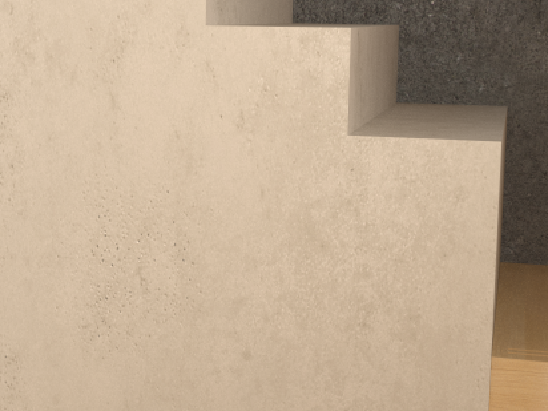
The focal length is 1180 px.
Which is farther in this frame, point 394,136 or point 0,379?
point 0,379

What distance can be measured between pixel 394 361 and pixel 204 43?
0.63 meters

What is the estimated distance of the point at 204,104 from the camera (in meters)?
2.04

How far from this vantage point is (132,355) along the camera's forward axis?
214 centimetres

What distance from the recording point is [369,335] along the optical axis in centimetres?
204

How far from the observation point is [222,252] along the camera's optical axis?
6.81 feet

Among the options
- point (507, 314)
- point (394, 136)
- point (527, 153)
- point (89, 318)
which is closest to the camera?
point (394, 136)

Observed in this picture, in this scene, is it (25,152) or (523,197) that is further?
(523,197)

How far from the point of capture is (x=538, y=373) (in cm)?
200

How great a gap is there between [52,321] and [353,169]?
63 centimetres

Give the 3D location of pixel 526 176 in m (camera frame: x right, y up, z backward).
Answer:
(0.57, 0.07, -2.74)

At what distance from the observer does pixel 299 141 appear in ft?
6.62

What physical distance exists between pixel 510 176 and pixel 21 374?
121cm

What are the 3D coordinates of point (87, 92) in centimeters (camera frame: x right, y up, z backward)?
(-33, 20, -208)

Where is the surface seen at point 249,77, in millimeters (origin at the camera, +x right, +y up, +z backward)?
(-43, 219, -2017)

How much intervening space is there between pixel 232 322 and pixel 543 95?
3.35 ft

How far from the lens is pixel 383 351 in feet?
6.71

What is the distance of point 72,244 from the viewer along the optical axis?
6.99 ft

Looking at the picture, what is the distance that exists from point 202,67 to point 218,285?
384mm

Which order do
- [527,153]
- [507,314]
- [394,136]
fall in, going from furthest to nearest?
1. [527,153]
2. [507,314]
3. [394,136]

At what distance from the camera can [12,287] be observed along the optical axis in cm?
217

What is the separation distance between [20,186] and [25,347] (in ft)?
1.00
